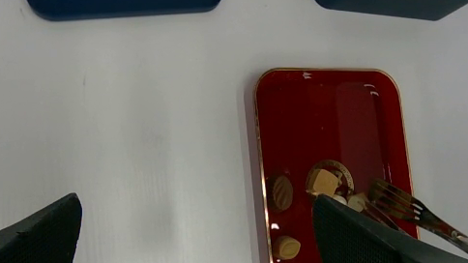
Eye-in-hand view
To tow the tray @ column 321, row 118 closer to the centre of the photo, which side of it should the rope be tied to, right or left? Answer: left
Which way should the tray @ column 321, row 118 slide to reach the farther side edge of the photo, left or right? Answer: left
